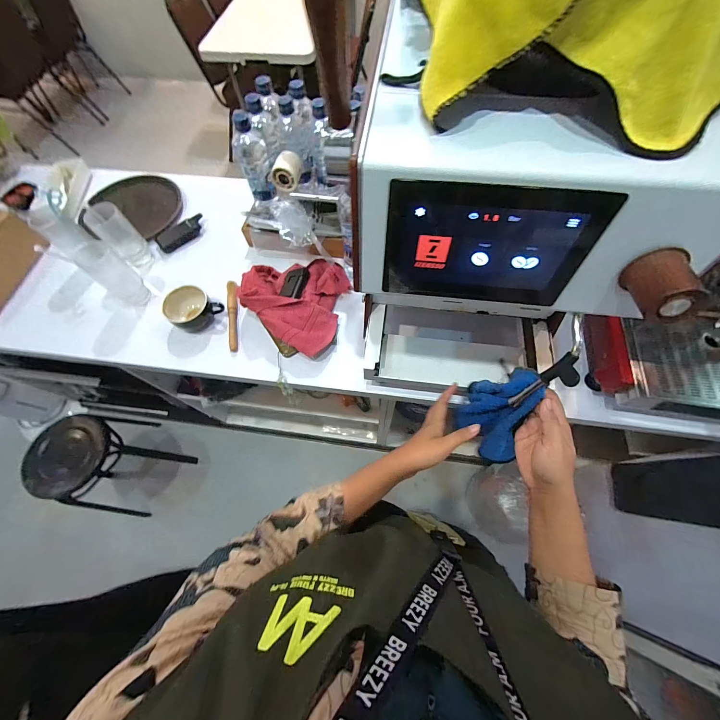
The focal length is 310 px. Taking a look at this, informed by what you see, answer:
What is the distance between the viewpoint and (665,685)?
2.856 ft

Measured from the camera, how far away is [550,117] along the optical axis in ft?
0.898

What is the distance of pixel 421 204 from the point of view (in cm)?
27.7

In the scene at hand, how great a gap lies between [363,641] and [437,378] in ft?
1.314

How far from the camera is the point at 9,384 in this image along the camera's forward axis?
1.346 m

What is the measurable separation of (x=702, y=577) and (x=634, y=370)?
0.639 m

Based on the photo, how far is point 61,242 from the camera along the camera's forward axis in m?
0.728

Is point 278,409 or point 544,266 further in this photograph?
point 278,409

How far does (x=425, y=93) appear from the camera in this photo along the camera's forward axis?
0.264 m

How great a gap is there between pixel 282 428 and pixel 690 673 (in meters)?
1.379

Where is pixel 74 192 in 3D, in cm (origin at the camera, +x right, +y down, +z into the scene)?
(-79.2, -46.6, 86.0)

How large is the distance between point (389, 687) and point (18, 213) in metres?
1.239

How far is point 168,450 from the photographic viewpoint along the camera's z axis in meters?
1.545

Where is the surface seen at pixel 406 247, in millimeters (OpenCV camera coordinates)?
(47, -113, 311)

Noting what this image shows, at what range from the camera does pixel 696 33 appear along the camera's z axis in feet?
0.700

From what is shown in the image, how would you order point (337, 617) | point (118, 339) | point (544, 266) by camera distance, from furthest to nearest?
point (118, 339)
point (544, 266)
point (337, 617)

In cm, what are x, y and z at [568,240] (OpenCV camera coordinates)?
(19.1, -11.0, 28.3)

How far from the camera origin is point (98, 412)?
157.6 centimetres

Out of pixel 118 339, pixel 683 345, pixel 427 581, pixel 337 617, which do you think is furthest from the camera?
pixel 118 339

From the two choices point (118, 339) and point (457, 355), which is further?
point (118, 339)

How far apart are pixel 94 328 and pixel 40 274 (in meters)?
0.196

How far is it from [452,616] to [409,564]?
0.053 m

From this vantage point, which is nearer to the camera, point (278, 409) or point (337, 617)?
point (337, 617)
